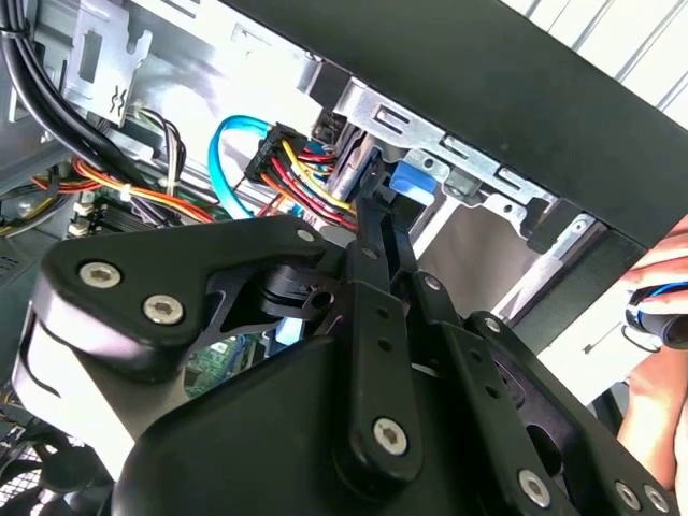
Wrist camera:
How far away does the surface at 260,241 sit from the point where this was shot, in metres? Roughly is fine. ~0.10 metres.
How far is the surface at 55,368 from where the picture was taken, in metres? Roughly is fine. ~0.07 metres.
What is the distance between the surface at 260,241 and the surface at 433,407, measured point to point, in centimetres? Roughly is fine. ~5 centimetres.
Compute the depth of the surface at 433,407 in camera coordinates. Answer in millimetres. ~85 millimetres.
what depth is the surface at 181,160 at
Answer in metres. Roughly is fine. ~0.26 metres.
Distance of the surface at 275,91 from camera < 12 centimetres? Nope.
